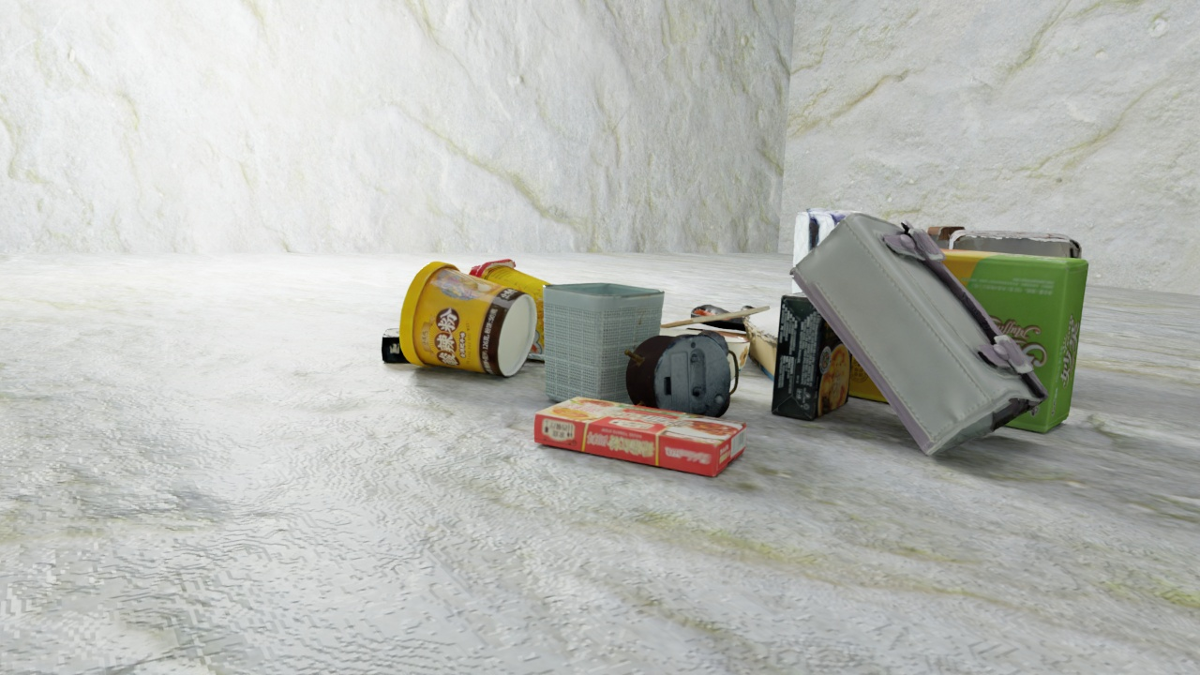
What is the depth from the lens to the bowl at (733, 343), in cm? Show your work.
Opposite edges: (662, 326), (743, 367)
True size parallel to the image plane ≈ 9.2 cm
Size in pixels = √((743 − 662)² + (367 − 326)²) = 91 px
Focal length ≈ 860 px
Depth = focal length × true size ÷ size in pixels = 860 × 9.2 ÷ 91 = 86.9 cm
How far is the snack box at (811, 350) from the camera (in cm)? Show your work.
Opposite edges: (806, 297), (795, 419)
True size parallel to the image plane ≈ 11.8 cm
Size in pixels = √((806 − 795)² + (419 − 297)²) = 122 px
Depth = focal length × true size ÷ size in pixels = 860 × 11.8 ÷ 122 = 83.2 cm
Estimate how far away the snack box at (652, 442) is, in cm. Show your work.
Opposite edges: (534, 418), (743, 452)
True size parallel to the image plane ≈ 16.6 cm
Size in pixels = √((743 − 534)² + (452 − 418)²) = 212 px
Depth = focal length × true size ÷ size in pixels = 860 × 16.6 ÷ 212 = 67.3 cm
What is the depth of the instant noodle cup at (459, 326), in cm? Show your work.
Opposite edges: (402, 306), (534, 339)
True size parallel to the image plane ≈ 14.8 cm
Size in pixels = √((534 − 402)² + (339 − 306)²) = 136 px
Depth = focal length × true size ÷ size in pixels = 860 × 14.8 ÷ 136 = 93.6 cm
